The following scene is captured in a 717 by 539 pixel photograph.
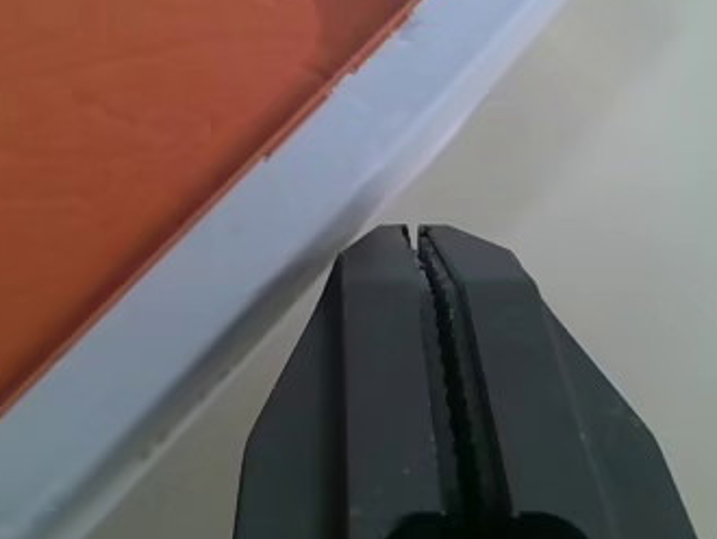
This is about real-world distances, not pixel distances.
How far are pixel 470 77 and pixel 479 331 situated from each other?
3.6cm

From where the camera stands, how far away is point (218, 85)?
8.8cm

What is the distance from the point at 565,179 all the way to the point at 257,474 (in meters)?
0.088

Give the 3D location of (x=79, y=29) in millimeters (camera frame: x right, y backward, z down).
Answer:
(-29, -87, -25)

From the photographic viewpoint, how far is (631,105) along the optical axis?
0.144m

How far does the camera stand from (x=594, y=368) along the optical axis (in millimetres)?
72

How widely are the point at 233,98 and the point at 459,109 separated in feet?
0.092

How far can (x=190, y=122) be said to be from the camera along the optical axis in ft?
0.283

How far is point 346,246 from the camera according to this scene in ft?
0.284

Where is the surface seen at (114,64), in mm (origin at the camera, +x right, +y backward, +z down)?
(-25, -87, -21)

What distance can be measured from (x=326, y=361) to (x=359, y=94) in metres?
0.032

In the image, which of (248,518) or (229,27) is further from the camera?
(229,27)

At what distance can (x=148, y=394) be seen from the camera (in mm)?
78

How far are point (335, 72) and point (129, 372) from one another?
0.124ft

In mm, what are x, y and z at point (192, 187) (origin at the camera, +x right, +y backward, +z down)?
(-16, -84, -8)

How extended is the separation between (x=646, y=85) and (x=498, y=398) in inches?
3.90

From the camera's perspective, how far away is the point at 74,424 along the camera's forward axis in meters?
0.076

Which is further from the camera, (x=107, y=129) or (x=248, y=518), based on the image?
(x=107, y=129)

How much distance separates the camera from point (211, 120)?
87 millimetres

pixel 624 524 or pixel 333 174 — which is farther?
pixel 333 174

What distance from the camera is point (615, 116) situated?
0.468 ft
